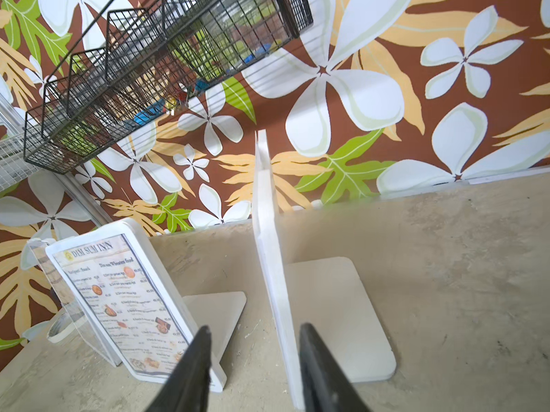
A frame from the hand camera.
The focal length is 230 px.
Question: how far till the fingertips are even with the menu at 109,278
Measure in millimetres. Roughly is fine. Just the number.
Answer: 134

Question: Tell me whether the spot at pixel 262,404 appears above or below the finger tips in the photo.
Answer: Below.

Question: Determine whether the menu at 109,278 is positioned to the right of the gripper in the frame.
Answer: No.

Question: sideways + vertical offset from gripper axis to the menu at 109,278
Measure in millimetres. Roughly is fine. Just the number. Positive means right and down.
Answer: -163, 96

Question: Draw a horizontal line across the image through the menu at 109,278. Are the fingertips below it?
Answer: Yes.

